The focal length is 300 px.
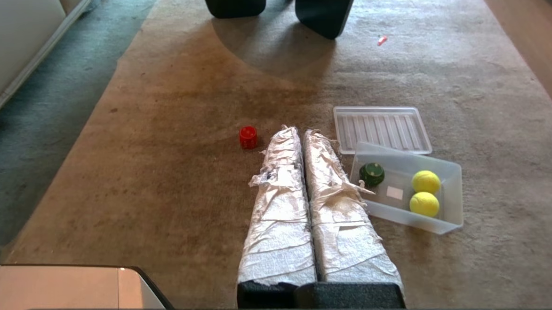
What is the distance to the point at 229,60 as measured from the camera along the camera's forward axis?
3.698 feet

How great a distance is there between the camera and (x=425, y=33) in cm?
124.0

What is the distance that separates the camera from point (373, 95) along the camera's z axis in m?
1.019

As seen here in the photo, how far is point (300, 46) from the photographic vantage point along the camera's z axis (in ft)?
3.866

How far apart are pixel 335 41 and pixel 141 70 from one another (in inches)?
29.33

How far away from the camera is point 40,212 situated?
77.0 centimetres

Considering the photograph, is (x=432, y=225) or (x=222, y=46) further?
(x=222, y=46)

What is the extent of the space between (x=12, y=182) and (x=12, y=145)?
0.140 m

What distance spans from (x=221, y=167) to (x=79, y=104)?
0.562 meters

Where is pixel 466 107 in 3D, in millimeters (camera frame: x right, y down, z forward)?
(626, -155, 993)

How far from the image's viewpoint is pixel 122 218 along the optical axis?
2.492 feet

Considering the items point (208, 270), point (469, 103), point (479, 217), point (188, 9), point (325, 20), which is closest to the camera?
point (208, 270)

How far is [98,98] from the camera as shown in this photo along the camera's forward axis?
100.9 cm

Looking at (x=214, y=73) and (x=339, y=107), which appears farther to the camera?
(x=214, y=73)

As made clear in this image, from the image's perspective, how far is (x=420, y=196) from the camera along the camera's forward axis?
74.0cm

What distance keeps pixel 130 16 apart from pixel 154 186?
903 millimetres

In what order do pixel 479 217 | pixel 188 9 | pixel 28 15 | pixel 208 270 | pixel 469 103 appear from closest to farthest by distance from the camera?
pixel 208 270, pixel 479 217, pixel 28 15, pixel 469 103, pixel 188 9

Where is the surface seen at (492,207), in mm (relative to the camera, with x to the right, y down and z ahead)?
(563, 137, 783)

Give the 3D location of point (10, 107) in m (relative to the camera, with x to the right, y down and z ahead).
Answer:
(-0.877, -0.156, 0.980)

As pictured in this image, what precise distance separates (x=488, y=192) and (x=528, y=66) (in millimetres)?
654

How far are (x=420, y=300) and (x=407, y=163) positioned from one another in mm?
337

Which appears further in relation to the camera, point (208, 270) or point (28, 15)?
point (28, 15)

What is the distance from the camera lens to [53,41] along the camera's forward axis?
3.130ft
